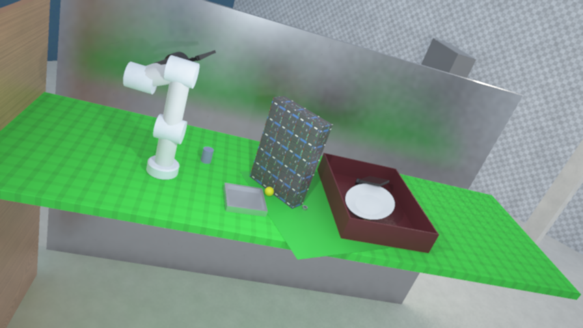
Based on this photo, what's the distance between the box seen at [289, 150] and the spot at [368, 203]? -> 0.33 metres
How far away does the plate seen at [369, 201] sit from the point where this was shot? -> 1.43 metres
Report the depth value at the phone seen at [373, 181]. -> 1.49 metres
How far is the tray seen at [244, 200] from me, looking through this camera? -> 1.30 metres
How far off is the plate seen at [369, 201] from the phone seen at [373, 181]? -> 0.09 metres
